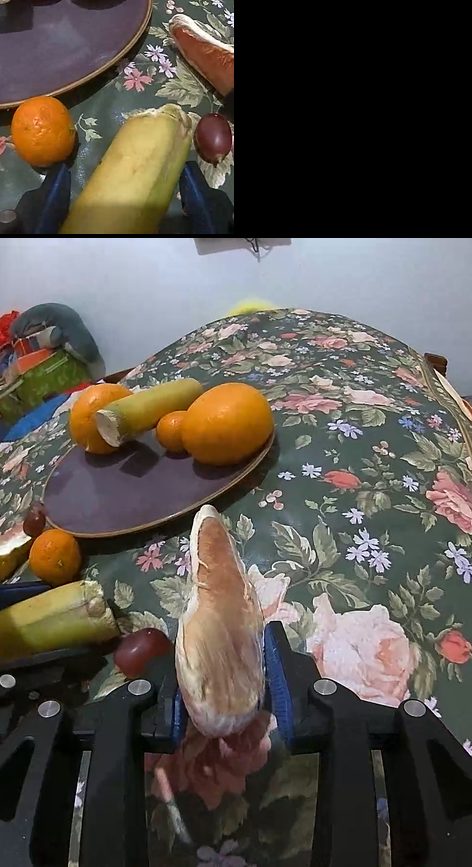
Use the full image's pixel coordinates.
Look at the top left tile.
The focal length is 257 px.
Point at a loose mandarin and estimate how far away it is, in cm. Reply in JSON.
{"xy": [43, 130], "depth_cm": 10.7}
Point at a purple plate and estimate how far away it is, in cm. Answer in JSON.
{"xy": [26, 59], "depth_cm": 15.9}
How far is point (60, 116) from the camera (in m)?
0.113
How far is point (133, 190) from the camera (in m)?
0.090
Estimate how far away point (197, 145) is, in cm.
12.9
